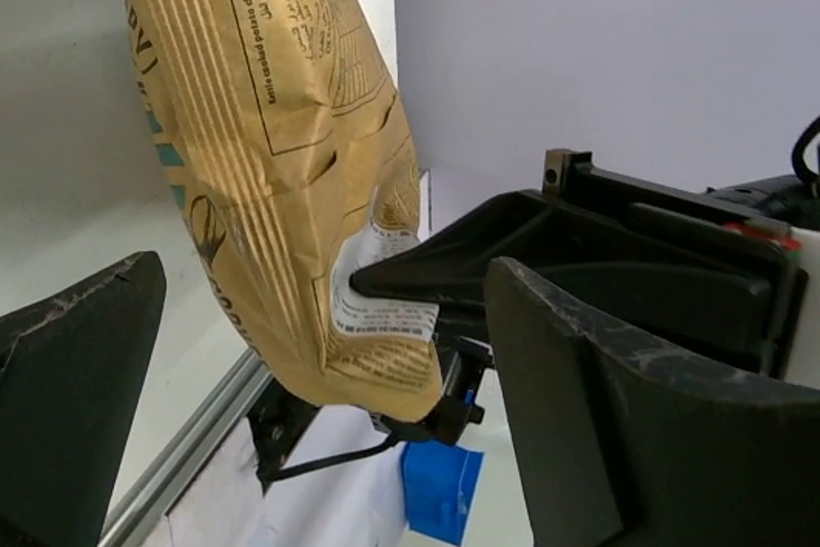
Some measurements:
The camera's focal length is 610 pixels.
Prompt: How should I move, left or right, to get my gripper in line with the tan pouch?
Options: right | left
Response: left

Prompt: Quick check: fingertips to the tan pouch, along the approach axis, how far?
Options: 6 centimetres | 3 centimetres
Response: 3 centimetres

